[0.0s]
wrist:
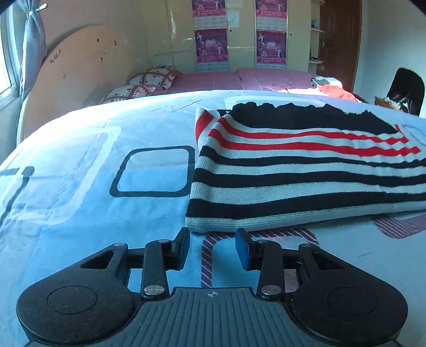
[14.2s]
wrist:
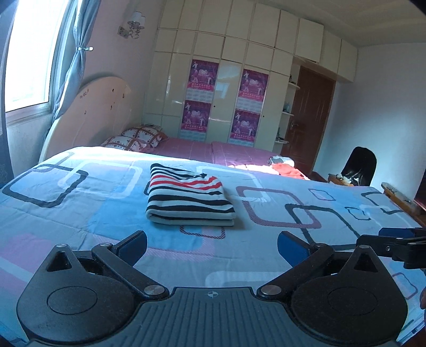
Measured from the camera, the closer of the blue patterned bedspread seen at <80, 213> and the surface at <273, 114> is the blue patterned bedspread seen at <80, 213>.
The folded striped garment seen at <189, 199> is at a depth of 20 inches.
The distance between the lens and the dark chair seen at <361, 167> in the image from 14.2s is 95 inches.
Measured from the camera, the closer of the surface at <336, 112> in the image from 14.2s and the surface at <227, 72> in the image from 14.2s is the surface at <227, 72> in the image from 14.2s.
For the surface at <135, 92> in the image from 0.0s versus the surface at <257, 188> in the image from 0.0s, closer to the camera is the surface at <257, 188> in the image from 0.0s.
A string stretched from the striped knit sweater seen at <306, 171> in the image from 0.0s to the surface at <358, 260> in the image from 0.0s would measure 4 inches.
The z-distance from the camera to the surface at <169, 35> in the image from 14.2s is 90 inches.
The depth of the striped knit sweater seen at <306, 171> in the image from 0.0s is 8 inches.
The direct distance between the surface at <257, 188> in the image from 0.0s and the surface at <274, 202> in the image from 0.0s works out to 1 inch.
